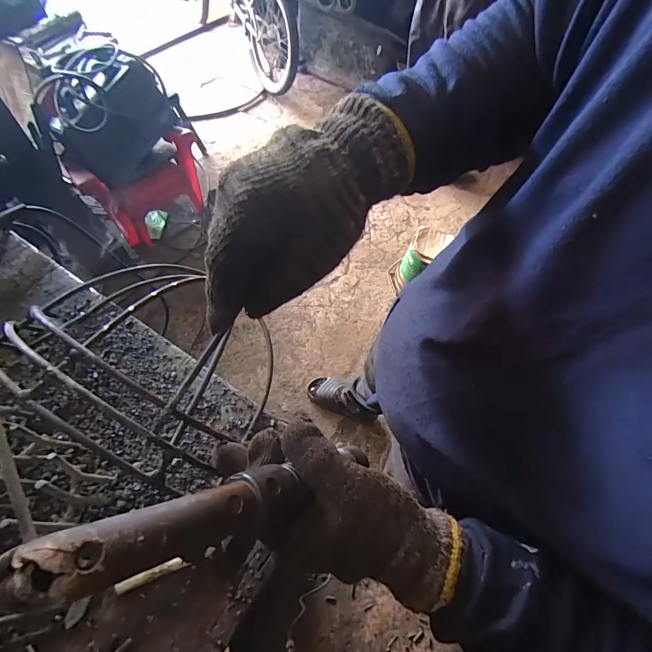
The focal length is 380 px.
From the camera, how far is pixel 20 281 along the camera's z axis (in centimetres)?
42.7

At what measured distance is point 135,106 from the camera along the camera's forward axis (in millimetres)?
1319

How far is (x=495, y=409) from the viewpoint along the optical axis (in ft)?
0.809

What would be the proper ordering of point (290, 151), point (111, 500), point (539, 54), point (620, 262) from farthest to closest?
point (111, 500), point (539, 54), point (290, 151), point (620, 262)

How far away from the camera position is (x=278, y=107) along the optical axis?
2.053m

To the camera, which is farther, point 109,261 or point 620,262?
point 109,261

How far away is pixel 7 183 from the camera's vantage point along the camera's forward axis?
1228mm

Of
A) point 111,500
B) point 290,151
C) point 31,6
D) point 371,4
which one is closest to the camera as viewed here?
point 290,151

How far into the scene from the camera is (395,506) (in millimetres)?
239

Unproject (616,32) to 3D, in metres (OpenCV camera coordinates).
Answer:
(0.135, -0.137, 0.176)

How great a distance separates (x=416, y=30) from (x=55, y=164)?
1425 millimetres

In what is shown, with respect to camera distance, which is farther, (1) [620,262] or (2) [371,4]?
(2) [371,4]

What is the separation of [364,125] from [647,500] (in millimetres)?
242

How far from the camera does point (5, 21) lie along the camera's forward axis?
3.062 feet

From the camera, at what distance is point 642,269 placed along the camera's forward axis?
16.2 centimetres

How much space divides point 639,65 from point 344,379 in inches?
47.36

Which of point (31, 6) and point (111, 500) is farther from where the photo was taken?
point (31, 6)

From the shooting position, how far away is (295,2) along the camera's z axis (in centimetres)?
183.2

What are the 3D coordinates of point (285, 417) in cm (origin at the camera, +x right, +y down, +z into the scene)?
(-13.3, 30.2, 124.6)

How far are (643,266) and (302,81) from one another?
2.458 metres

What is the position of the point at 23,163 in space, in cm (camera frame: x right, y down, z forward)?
(-101.8, -54.7, 127.1)

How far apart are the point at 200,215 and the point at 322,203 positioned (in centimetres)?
158.8

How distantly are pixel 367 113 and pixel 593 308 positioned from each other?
170 millimetres
